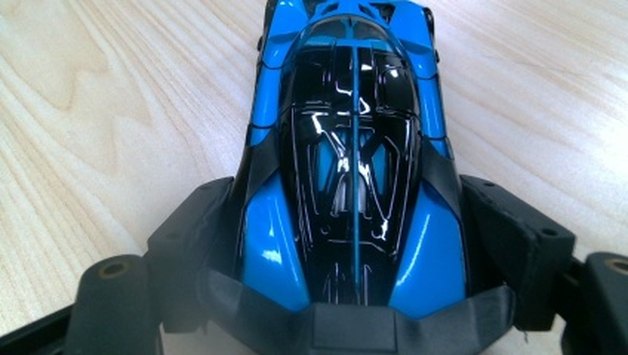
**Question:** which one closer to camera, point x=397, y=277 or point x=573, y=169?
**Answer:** Point x=397, y=277 is closer.

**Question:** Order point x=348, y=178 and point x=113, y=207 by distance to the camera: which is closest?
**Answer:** Pretty sure it's point x=348, y=178.

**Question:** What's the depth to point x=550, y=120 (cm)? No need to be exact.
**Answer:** Depth: 13cm.

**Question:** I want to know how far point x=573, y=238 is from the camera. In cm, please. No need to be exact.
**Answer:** Its depth is about 6cm.

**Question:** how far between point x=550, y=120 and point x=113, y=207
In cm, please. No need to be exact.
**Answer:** That's roughly 17cm.

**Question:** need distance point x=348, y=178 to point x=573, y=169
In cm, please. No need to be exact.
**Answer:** It's about 10cm.

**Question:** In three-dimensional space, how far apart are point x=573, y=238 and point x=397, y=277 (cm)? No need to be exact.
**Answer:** The distance is about 4cm.

